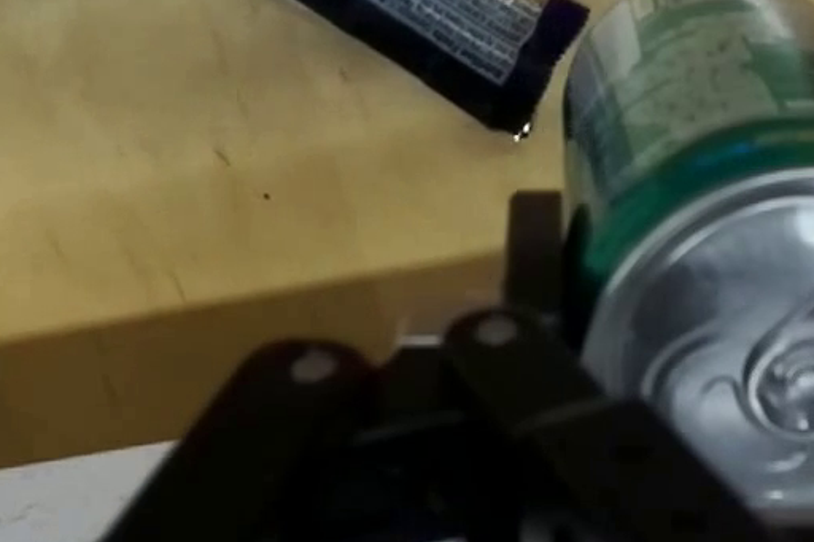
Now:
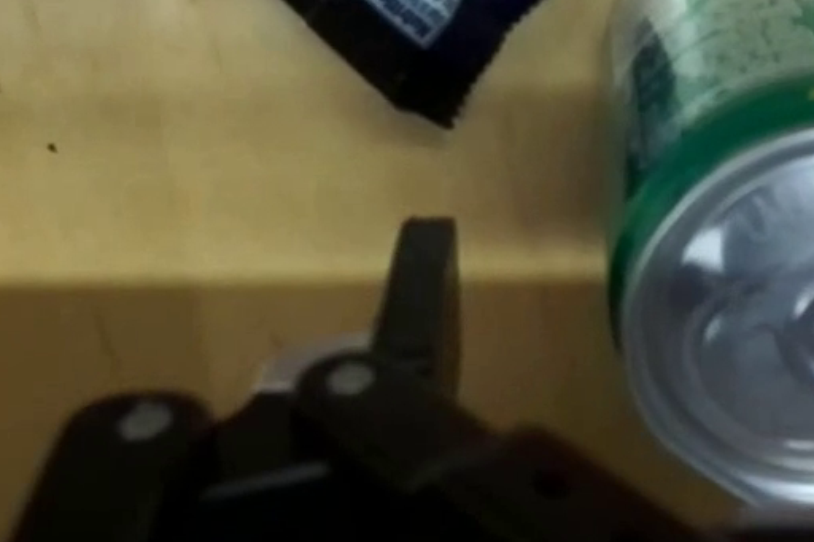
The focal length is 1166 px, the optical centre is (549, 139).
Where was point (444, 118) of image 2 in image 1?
[522, 132]
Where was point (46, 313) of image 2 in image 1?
[274, 313]
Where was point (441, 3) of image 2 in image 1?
[507, 55]
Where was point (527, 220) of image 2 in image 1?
hidden
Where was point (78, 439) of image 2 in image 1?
on the gripper
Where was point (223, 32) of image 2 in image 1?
[368, 99]
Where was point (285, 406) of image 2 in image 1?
on the gripper
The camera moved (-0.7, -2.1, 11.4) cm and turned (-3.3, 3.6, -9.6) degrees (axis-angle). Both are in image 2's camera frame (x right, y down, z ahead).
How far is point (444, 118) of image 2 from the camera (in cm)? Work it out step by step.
Same point in image 1: (522, 132)
Lens distortion: small
Corrected for the turn = (522, 132) rotated by (3.3, -3.6, 9.6) degrees = (456, 54)
Disparity in y = 54 - 118 = -64 px
Pixels from centre = 54 - 139 = -85 px
Depth = (focal length · move down - pixels from centre · move ahead) / disparity = (1166 · (-2.1) - (-85) · 11.4) / (-64) = (-2448.6 - (-969)) / (-64) = -1479.6 / (-64) = 23.1 cm
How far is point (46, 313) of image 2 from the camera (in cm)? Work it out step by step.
Same point in image 1: (274, 313)
Lens distortion: small
Corrected for the turn = (274, 313) rotated by (3.3, -3.6, 9.6) degrees = (178, 193)
Disparity in x = 178 - 46 = 132 px
Pixels from centre = 178 - 549 = -371 px
Depth = (focal length · move right - pixels from centre · move ahead) / disparity = (1166 · (-0.7) - (-371) · 11.4) / 132 = (-816.2 - (-4229.4)) / 132 = 3413.2 / 132 = 25.9 cm
